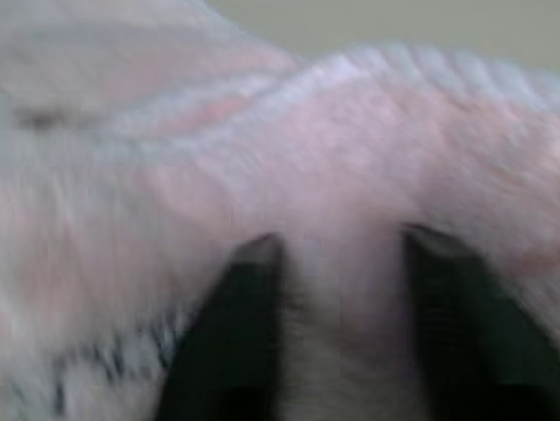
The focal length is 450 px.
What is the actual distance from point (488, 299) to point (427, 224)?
30 mm

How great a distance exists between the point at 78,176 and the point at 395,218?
0.226ft

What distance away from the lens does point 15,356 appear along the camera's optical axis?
0.076 metres

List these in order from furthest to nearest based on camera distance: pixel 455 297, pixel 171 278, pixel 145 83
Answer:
pixel 145 83, pixel 171 278, pixel 455 297

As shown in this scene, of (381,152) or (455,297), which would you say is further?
(381,152)

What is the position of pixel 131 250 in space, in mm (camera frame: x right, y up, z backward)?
(-30, -8, -92)

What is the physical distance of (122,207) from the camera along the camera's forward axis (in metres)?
0.096

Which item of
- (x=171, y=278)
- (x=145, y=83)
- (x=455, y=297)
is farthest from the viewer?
(x=145, y=83)

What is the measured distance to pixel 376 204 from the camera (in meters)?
0.102

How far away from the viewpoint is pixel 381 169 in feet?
0.340

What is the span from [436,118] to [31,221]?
0.289 ft

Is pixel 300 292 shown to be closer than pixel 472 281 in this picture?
No

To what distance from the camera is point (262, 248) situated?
8.9 cm

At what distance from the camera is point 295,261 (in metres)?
0.099

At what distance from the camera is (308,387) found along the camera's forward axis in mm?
86

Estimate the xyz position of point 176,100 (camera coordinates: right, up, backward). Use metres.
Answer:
(-0.027, 0.029, -0.122)

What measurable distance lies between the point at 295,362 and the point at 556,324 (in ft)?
0.156

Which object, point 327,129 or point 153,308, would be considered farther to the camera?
point 327,129

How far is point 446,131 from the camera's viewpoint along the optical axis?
0.101 metres

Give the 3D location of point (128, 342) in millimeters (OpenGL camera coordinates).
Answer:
(-27, -24, -81)

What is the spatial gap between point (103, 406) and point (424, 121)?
87 millimetres

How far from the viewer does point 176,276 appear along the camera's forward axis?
93 mm

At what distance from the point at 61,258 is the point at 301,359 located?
0.050 m
